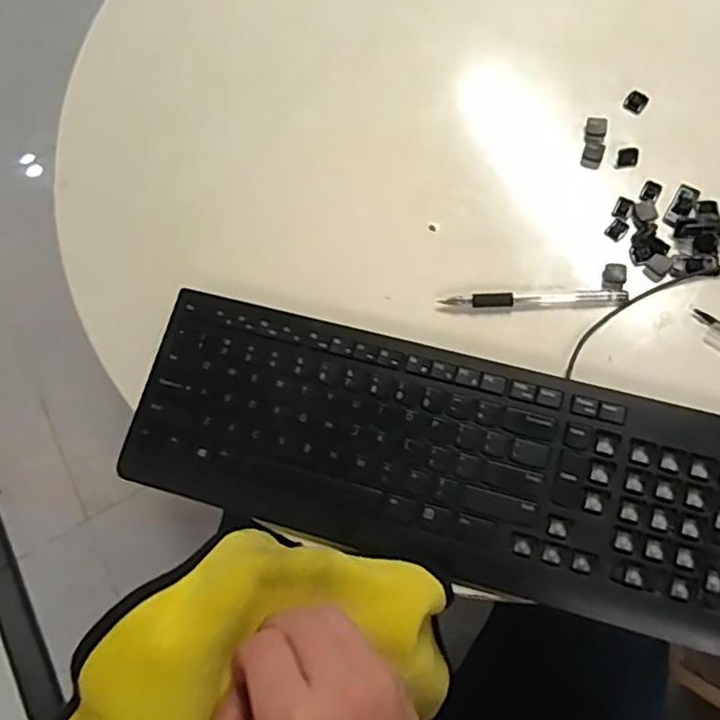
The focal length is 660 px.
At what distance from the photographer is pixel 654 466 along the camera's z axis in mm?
428

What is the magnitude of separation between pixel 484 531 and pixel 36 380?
3.612 ft

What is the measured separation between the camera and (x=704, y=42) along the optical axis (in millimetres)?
538

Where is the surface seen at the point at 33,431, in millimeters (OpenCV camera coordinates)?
(-599, 131, 1263)

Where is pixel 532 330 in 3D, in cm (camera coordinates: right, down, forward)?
(12.6, -2.2, 47.3)

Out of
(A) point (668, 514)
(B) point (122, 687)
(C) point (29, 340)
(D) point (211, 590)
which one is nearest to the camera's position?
(B) point (122, 687)

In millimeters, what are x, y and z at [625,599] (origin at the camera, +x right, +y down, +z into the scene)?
(167, 150, 413)

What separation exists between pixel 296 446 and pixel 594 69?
389mm

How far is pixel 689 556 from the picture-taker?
0.412 meters

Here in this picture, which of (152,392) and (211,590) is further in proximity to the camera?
(152,392)

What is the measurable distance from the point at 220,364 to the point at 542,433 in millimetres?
233

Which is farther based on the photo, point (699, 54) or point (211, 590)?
point (699, 54)

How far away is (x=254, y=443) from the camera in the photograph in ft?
1.532

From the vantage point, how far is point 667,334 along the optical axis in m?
0.459

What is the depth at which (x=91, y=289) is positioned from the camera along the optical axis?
54.0 centimetres

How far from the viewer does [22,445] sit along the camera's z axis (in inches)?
49.41

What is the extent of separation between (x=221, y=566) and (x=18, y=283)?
3.880ft

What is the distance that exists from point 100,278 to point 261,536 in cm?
26.3

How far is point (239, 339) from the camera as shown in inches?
19.23

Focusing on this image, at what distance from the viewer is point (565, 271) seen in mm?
483

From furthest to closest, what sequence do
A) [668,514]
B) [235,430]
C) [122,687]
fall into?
[235,430] → [668,514] → [122,687]

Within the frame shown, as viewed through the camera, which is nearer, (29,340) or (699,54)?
(699,54)

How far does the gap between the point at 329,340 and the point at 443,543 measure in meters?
0.161
